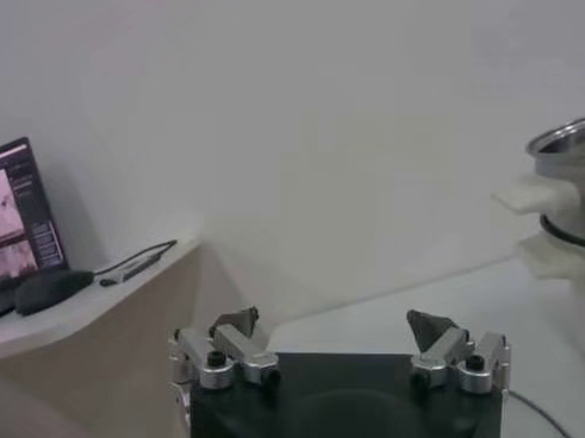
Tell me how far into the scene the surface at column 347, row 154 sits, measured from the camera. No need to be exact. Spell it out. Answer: Twenty-six inches
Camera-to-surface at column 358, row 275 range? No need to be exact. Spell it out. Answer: Twenty-eight inches
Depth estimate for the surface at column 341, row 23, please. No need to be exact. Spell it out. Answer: Twenty-four inches
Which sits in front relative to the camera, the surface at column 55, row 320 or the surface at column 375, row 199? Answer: The surface at column 55, row 320
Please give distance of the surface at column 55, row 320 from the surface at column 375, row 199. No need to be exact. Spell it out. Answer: Nineteen inches
